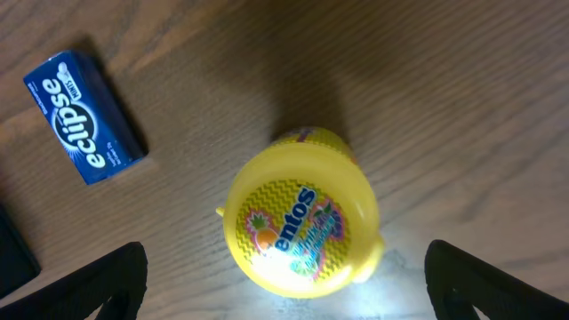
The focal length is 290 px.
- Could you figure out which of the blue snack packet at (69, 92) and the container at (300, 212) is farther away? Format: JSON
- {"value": "blue snack packet"}
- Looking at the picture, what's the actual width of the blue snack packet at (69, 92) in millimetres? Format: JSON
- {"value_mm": 41}
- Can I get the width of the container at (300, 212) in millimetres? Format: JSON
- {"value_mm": 53}
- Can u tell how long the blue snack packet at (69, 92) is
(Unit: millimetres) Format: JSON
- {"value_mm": 78}
